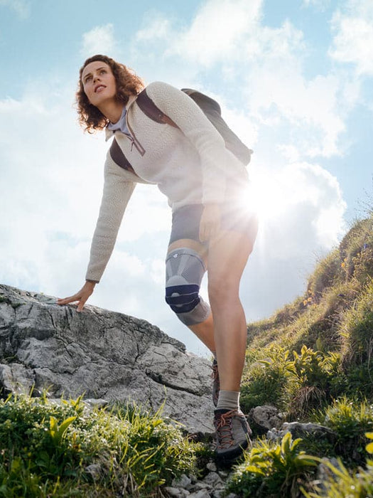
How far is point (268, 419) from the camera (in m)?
3.916
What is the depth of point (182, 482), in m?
2.898
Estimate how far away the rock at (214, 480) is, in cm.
303.9
